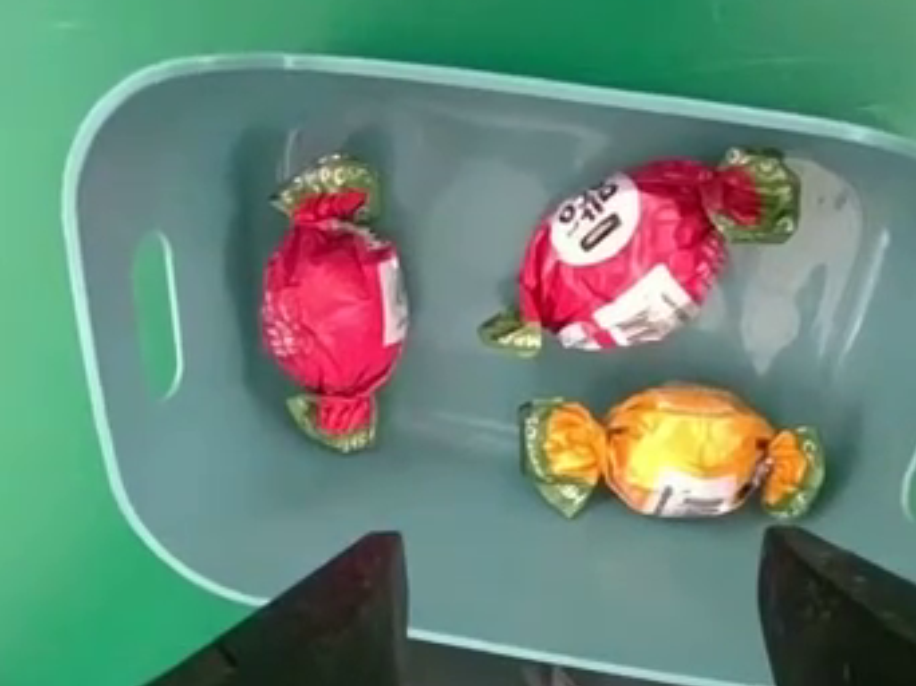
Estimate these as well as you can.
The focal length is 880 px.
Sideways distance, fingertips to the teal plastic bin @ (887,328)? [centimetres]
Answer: 6.9 cm to the right
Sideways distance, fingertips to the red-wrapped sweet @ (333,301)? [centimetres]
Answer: 4.4 cm to the left
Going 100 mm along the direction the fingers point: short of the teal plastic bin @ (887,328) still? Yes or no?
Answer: no
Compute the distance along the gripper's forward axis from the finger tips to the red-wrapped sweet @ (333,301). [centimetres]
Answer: 8.1 cm
